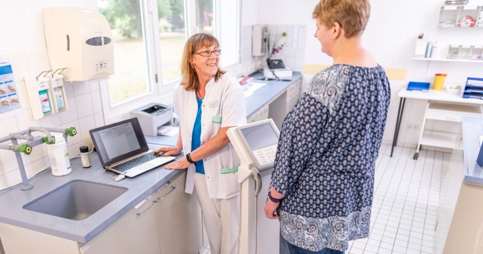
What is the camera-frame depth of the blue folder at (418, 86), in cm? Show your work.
Opposite edges: (407, 86), (429, 86)
Physical size across the line of sight ≈ 29.1 cm
Size in the image = 429 - 407 = 22 px
Focal length ≈ 320 px
Depth = focal length · physical size / size in the image = 320 · 29.1 / 22 = 423.3 cm
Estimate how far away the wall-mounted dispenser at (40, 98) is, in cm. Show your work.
Opposite edges: (37, 73), (45, 116)
Physical size across the line of sight ≈ 23.0 cm
Size in the image = √((45 - 37)² + (116 - 73)²) = 44 px
Depth = focal length · physical size / size in the image = 320 · 23.0 / 44 = 167.3 cm
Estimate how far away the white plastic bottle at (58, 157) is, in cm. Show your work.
Opposite edges: (53, 133), (62, 176)
Physical size across the line of sight ≈ 24.2 cm
Size in the image = √((62 - 53)² + (176 - 133)²) = 44 px
Depth = focal length · physical size / size in the image = 320 · 24.2 / 44 = 176.0 cm
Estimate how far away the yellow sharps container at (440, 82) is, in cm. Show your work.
Opposite edges: (440, 73), (440, 90)
Physical size across the line of sight ≈ 21.4 cm
Size in the image = 90 - 73 = 17 px
Depth = focal length · physical size / size in the image = 320 · 21.4 / 17 = 402.8 cm
